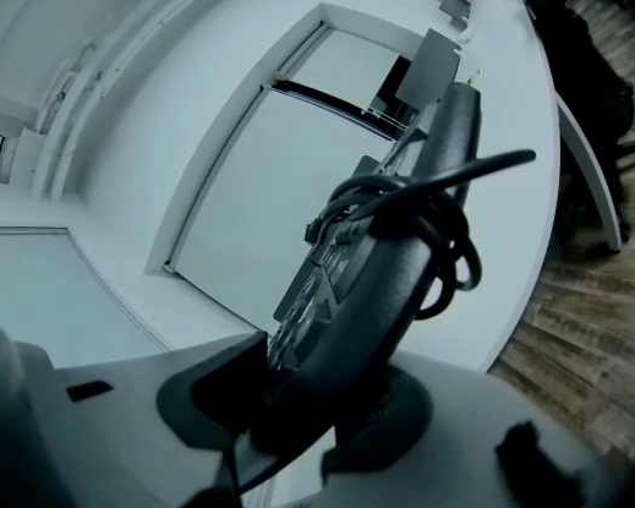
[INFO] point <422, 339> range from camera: 939 millimetres
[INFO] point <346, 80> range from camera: 821 millimetres
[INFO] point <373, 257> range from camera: 77 millimetres
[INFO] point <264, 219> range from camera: 832 millimetres
